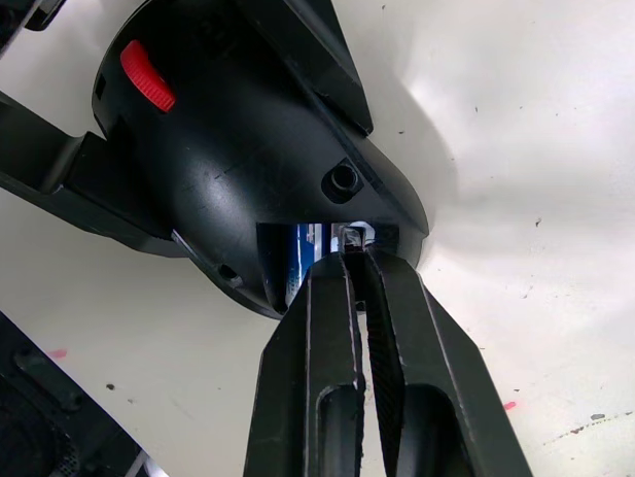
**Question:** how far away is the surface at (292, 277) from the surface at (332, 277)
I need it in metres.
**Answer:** Around 0.030 metres.

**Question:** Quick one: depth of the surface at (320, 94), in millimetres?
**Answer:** Around 95 millimetres.

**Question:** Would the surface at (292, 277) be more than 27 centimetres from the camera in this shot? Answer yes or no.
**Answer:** No.

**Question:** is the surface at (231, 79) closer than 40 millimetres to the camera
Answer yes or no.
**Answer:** No.

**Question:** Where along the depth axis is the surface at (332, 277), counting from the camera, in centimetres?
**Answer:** Around 8.9 centimetres.

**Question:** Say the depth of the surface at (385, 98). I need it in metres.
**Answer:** Around 0.119 metres.

